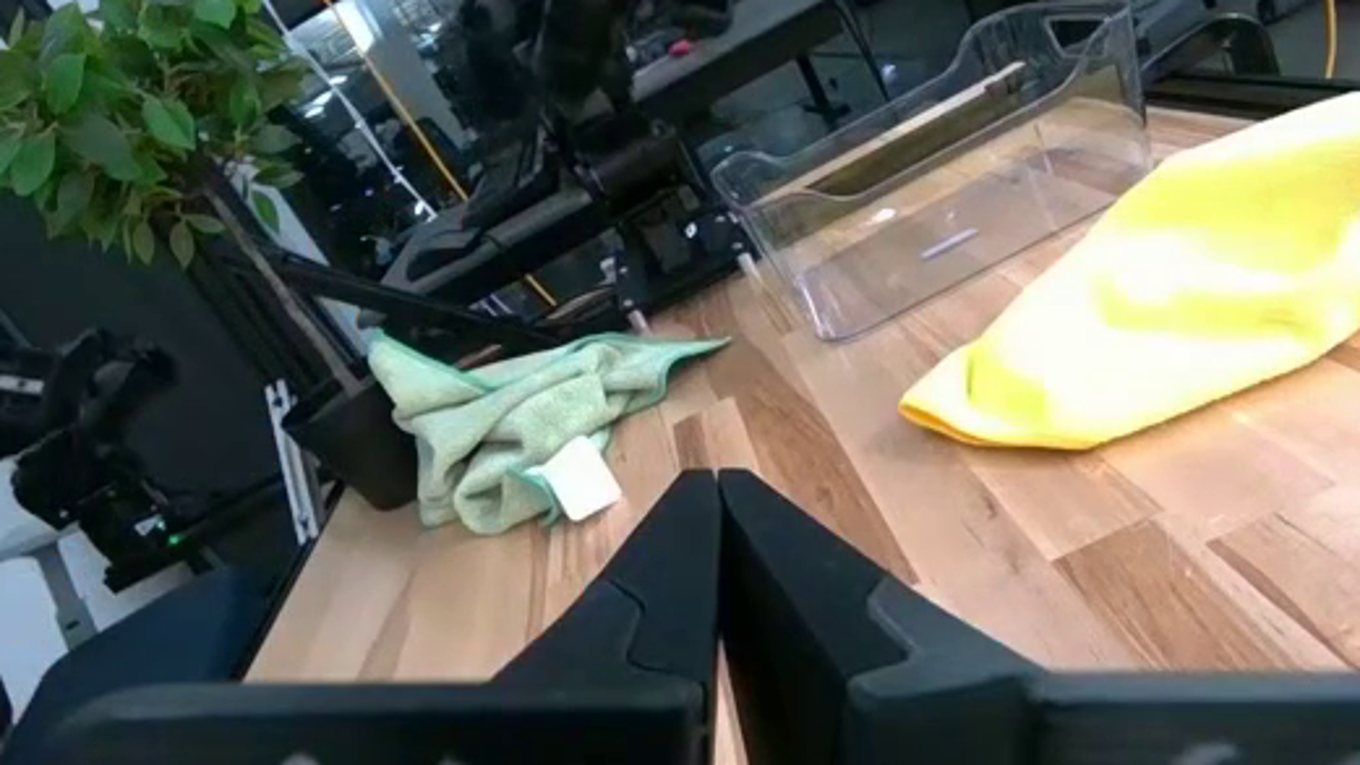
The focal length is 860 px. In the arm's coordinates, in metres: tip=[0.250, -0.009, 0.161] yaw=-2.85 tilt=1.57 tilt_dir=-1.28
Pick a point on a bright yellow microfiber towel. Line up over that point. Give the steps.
Bright yellow microfiber towel: pixel (1228, 275)
Spot straight below the gripper: below the image
Gap right in the image ≈ 0.219 m
Gap up in the image ≈ 0.299 m
Image right, in the arm's axes = (cos(yaw), sin(yaw)) = (cos(-2.85), sin(-2.85)) = (-0.958, -0.287)
Image up, in the arm's axes = (-sin(yaw), cos(yaw)) = (0.287, -0.958)
Move = gap right × image right + gap up × image up = 0.219 × (-0.958, -0.287) + 0.299 × (0.287, -0.958) = (-0.124, -0.349) m
New position = tip + move = (0.250, -0.009) + (-0.124, -0.349) = (0.126, -0.358) m
Distance to move = √((-0.124)² + (-0.349)²) = 0.370 m
Already lined up (within 0.02 m)? 0.370 ≥ 0.02, so no
